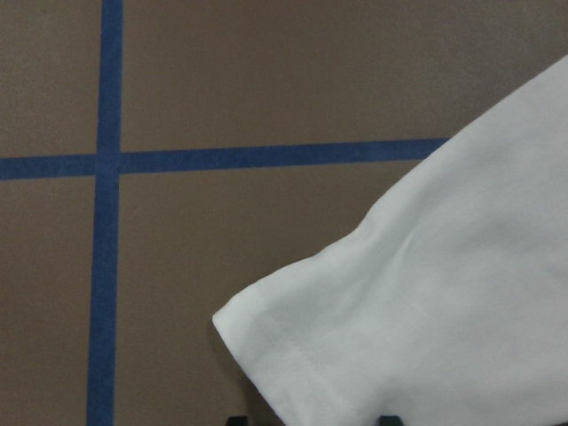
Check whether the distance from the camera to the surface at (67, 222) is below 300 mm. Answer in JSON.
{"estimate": true}
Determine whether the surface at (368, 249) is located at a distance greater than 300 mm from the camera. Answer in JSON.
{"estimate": false}
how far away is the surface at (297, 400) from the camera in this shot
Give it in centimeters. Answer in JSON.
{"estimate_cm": 15.2}
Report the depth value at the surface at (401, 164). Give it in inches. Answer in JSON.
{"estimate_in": 7.4}
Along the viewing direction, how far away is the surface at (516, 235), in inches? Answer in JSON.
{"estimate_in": 7.1}
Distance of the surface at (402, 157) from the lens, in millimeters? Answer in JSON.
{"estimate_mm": 188}
